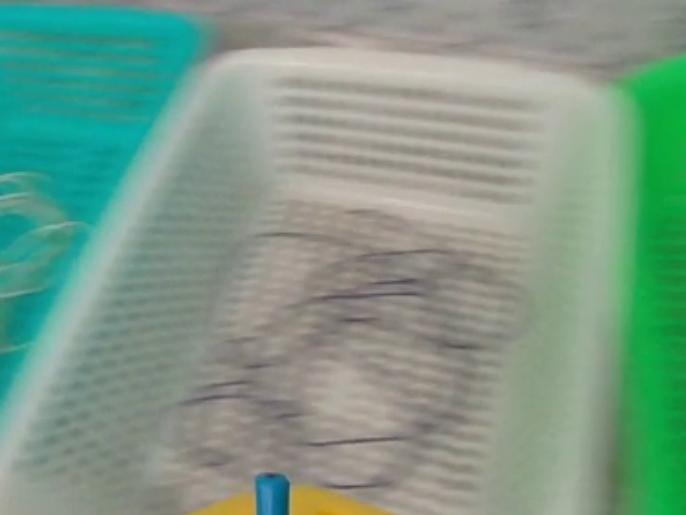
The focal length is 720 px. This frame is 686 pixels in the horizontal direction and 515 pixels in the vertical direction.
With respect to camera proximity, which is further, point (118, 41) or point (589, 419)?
point (118, 41)

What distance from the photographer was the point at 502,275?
1.553ft

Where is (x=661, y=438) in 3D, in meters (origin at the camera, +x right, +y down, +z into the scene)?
(0.132, 0.076, 0.315)

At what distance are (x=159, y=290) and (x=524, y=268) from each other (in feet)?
0.757

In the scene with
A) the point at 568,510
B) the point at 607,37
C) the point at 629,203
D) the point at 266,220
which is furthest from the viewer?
the point at 607,37

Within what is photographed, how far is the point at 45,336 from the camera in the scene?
36.6 centimetres

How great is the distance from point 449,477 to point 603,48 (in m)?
0.370

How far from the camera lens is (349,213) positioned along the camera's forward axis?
1.689 ft

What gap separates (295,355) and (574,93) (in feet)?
0.741

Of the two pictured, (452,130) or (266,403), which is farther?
(452,130)

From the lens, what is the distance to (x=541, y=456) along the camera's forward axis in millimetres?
341

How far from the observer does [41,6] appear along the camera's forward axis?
54.0 centimetres

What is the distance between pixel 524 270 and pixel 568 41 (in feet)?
0.750

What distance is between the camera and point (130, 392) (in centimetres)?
40.5

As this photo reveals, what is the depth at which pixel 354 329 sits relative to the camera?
461 millimetres

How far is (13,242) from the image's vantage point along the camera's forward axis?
536mm

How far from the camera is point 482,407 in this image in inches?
16.74

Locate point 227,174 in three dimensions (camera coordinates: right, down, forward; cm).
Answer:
(-7.9, -5.6, 48.5)

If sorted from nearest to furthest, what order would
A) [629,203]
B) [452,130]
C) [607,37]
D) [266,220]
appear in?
1. [629,203]
2. [452,130]
3. [266,220]
4. [607,37]

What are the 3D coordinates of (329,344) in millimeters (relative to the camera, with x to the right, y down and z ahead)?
(-9, 55, 457)

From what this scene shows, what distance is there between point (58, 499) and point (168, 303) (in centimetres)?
13.0

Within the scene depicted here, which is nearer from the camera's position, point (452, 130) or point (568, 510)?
point (568, 510)

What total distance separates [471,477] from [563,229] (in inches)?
5.92
